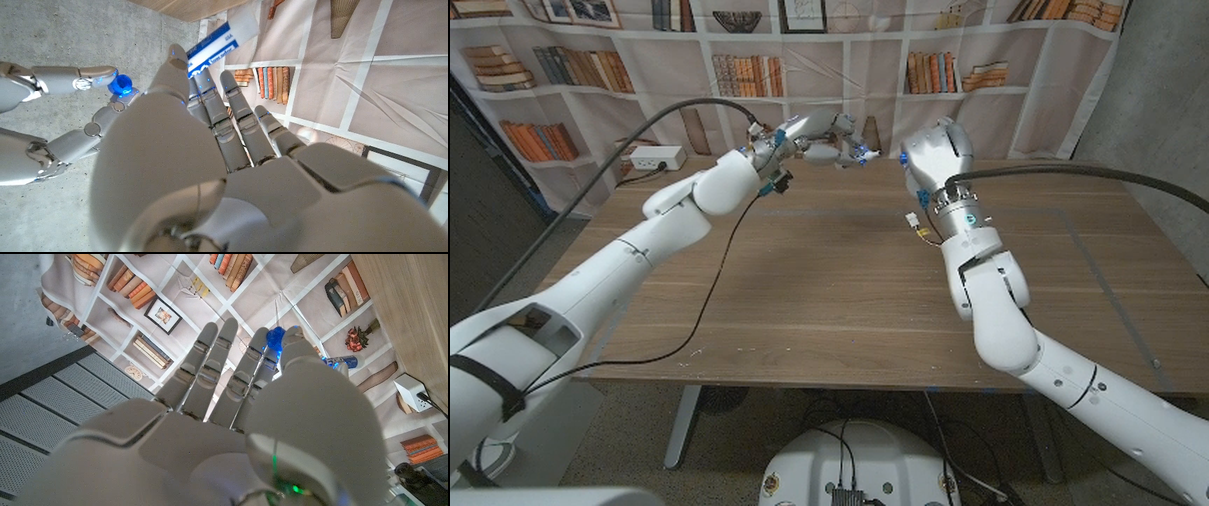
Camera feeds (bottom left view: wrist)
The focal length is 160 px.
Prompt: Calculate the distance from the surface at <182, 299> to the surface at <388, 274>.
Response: 57.8 centimeters.

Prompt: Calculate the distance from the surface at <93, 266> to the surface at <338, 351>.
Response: 91.0 centimeters.

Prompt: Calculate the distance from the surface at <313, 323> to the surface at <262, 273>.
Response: 23.2 centimeters.

